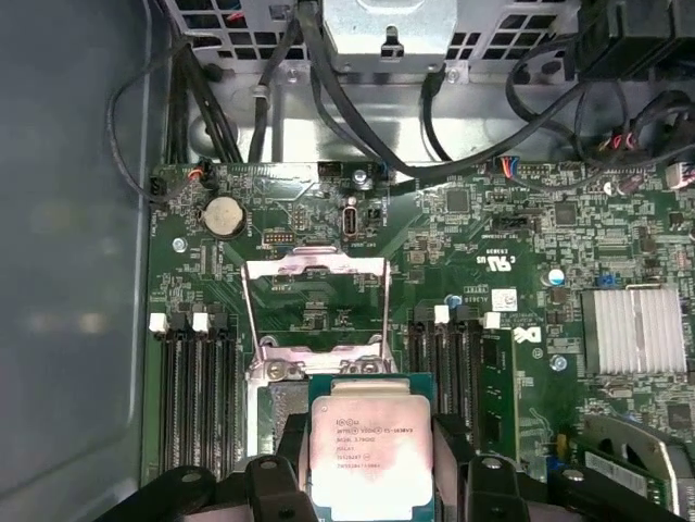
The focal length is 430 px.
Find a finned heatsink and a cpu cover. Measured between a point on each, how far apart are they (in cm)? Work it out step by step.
Finned heatsink: at (635, 332), depth ≈ 21.2 cm
Cpu cover: at (339, 264), depth ≈ 22.3 cm
Gap across the image ≈ 15.1 cm
Depth gap = 22.3 − 21.2 = 1.1 cm
Distance = √(gap across the image² + depth gap²) = √(15.1² + 1.1²) = 15.1 cm
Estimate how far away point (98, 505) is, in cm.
18.0
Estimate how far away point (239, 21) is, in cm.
21.1
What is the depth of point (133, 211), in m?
0.213
